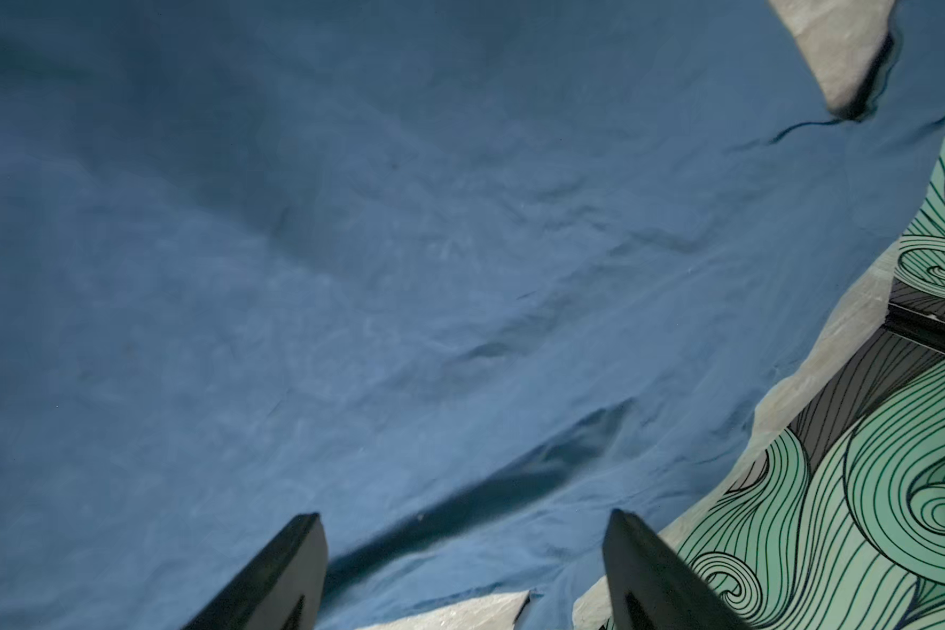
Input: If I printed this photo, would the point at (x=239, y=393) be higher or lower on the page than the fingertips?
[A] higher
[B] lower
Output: A
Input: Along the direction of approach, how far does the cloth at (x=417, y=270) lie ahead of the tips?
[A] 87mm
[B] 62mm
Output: A
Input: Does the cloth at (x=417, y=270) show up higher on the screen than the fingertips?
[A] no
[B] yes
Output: B
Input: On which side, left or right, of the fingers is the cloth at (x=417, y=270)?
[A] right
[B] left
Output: B
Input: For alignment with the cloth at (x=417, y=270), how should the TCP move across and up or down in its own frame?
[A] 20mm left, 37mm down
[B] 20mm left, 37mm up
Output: B
